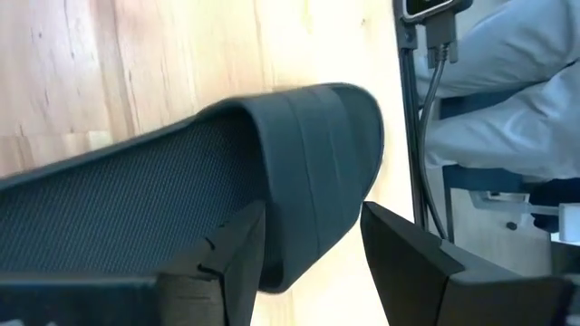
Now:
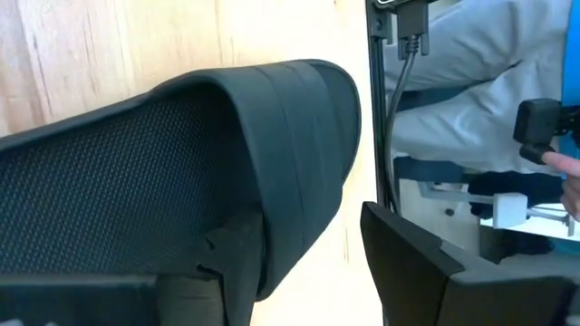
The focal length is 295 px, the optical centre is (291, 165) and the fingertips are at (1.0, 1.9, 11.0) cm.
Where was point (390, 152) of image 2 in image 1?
[433, 160]
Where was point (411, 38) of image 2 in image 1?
[440, 47]
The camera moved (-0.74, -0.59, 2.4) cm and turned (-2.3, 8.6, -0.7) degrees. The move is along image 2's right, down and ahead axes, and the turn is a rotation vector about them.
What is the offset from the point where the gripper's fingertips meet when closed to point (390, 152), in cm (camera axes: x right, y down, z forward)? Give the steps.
Same point in image 1: (433, 160)
Lens distortion: small
Corrected for the turn = (433, 160) rotated by (2.3, -8.6, 0.7) degrees = (382, 150)
Disparity in x = 382 − 390 = -8 px, too small to triangulate
Estimated depth ≈ 26.3 cm
Right of the camera = (x − centre x) × depth / focal length = (390 − 291) × 26.3 / 295 = 8.8 cm
Down from the camera = (y − centre y) × depth / focal length = (152 − 165) × 26.3 / 295 = -1.2 cm
From the fingertips = (right, down, depth) − fingertips = (8.8, -1.2, 26.3) − (1.0, 1.9, 11.0) = (7.8, -3.1, 15.3) cm
Is that point where the fingertips would close? no
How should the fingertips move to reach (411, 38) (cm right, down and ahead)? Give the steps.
Same point in image 1: (440, 47)
Lens distortion: small
Corrected for the turn = (440, 47) rotated by (2.3, -8.6, 0.7) degrees = (391, 42)
Disparity in x = 391 − 411 = -20 px
Pixels from centre = 391 − 291 = 100 px
Depth = (focal length × move right − pixels from centre × move ahead) / disparity = (295 × (-0.74) − 100 × 2.4) / (-20) = (-218.3 − 240) / (-20) = -458.3 / (-20) = 22.9 cm
Right of the camera ≈ 9.4 cm
Down from the camera ≈ -10.0 cm
From the fingertips = (right, down, depth) − fingertips = (9.4, -10.0, 22.9) − (1.0, 1.9, 11.0) = (8.4, -11.9, 11.9) cm
Is that point where the fingertips would close? no
